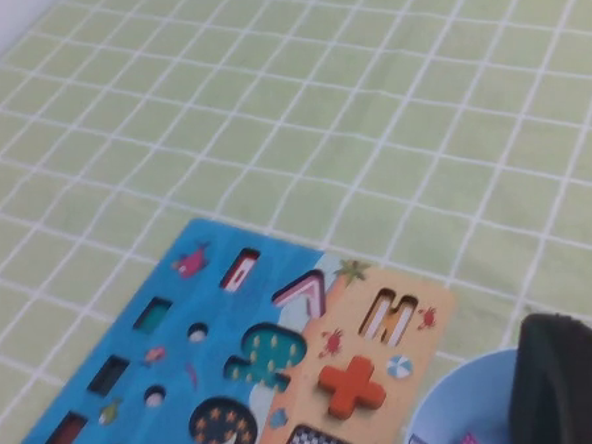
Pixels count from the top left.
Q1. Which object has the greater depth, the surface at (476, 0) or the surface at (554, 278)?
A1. The surface at (476, 0)

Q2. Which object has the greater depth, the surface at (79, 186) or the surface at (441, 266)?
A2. The surface at (79, 186)

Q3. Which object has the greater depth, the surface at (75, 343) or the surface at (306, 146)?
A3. The surface at (306, 146)

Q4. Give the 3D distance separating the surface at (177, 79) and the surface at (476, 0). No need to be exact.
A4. 0.24 meters

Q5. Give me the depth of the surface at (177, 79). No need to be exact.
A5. 0.63 meters

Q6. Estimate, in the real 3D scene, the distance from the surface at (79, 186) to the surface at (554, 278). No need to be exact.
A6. 0.32 meters

